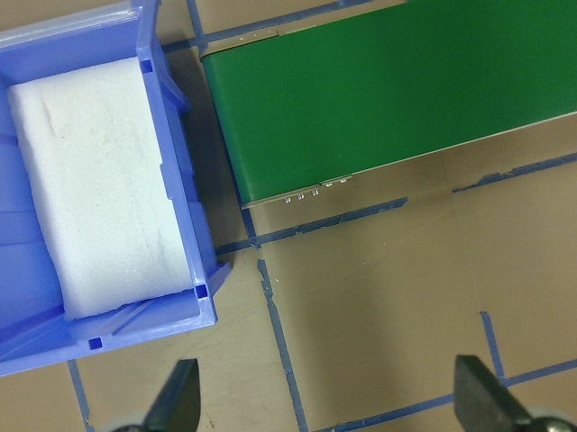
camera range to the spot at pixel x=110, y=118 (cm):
45.0
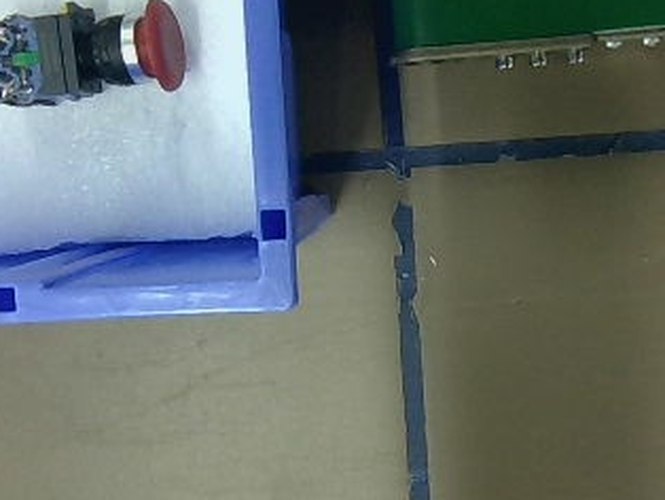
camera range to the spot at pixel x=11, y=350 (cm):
49.4
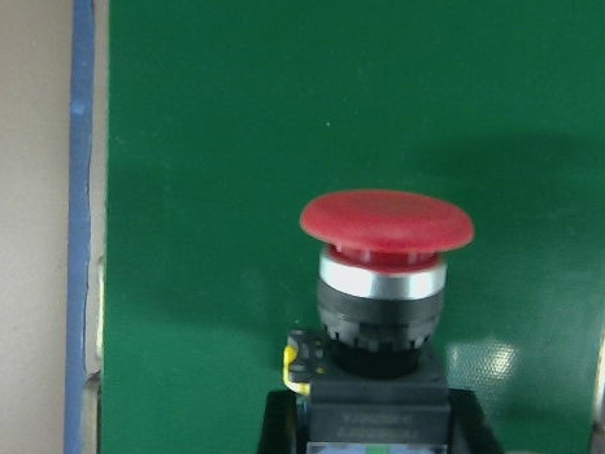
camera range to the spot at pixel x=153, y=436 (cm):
19.9
